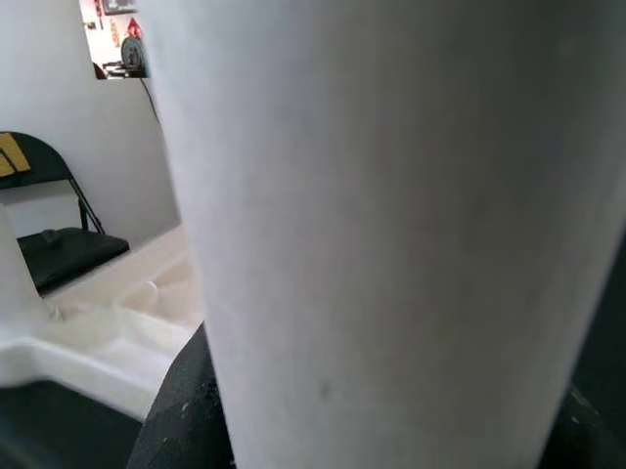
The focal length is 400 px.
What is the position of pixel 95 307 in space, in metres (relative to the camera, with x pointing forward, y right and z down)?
(0.331, -0.178, 0.065)

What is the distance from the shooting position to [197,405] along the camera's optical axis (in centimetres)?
6.5

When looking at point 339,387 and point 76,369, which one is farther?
point 76,369

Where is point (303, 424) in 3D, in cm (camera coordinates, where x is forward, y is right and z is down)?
(6.0, -0.1, 3.0)

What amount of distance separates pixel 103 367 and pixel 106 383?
11 millimetres

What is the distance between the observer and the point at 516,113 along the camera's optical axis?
0.045m

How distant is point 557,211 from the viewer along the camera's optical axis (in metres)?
0.049

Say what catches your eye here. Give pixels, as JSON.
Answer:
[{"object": "black folding chair", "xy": [60, 244]}]

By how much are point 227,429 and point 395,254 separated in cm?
4.2

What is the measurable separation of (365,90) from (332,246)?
19mm

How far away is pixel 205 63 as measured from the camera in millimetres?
48

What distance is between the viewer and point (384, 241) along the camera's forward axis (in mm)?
49

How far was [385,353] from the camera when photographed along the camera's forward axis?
0.054 m

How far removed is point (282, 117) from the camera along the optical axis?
0.152 ft

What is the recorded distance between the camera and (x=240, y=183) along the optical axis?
0.051m

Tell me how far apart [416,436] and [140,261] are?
38.6 centimetres

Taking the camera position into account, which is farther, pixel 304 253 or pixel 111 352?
pixel 111 352

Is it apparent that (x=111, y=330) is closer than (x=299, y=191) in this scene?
No
